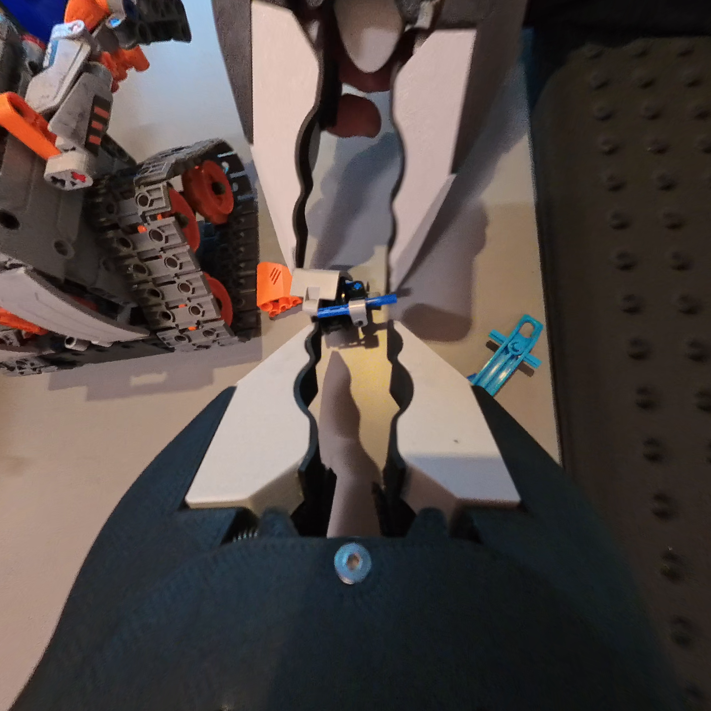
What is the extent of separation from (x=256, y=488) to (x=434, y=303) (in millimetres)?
144

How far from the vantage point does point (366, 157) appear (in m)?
0.207

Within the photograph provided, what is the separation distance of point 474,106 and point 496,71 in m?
0.010

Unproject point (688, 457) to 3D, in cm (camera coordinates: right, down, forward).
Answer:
(13.8, 4.2, 12.3)

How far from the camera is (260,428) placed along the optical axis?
7.9 centimetres

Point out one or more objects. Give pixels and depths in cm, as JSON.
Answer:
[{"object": "tracked brick vehicle", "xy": [161, 246], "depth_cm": 13.2}, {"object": "pale counter", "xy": [96, 442], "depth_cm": 19.1}, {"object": "dark perforated mat", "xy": [623, 269], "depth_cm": 14.4}, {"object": "blue axle", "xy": [381, 300], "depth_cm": 15.1}]

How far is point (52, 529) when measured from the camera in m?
0.182

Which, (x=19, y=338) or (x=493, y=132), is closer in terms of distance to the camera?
(x=19, y=338)

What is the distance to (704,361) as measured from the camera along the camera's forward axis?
0.427ft

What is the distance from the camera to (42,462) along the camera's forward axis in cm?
19.4

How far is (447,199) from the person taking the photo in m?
0.190

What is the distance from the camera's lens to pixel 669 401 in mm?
129

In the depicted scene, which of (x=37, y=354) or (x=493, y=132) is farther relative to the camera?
(x=493, y=132)

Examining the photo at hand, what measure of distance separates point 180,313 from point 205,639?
140 mm

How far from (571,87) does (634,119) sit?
3.8 centimetres

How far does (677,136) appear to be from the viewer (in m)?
0.154

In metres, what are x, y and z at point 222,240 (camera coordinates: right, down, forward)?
(-0.090, -0.078, 0.202)
